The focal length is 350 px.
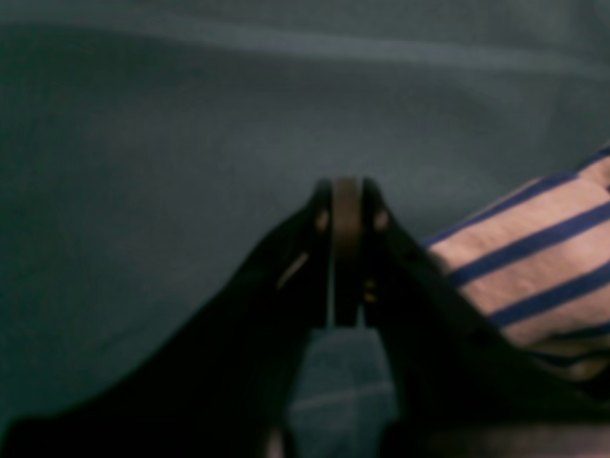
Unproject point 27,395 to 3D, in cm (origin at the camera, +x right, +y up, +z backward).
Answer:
(-9.2, -5.6, -12.5)

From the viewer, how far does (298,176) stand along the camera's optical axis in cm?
12.9

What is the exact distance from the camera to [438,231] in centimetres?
13.7

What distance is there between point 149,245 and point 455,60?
0.14 meters

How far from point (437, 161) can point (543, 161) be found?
0.05 m

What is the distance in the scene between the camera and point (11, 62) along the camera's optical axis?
11.6 centimetres

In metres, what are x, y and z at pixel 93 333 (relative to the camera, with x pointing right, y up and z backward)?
(-0.071, -0.035, -0.126)

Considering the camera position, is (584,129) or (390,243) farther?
(584,129)

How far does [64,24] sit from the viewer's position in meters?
0.12

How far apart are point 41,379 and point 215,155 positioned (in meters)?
0.10

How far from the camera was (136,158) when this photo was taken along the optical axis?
0.12 m

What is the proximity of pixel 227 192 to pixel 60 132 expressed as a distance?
0.176ft

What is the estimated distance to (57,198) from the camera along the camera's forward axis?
121 mm

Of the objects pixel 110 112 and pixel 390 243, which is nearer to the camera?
pixel 390 243

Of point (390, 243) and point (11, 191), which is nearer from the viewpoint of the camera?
point (390, 243)

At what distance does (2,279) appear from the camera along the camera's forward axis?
12.1cm

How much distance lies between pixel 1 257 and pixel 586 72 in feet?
0.77

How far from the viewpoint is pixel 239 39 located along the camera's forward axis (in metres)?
0.12

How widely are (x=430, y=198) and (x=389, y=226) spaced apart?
0.06 m

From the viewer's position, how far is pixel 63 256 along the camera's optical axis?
0.402ft

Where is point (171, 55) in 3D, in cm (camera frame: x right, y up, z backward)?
(-4.4, 5.7, -12.1)
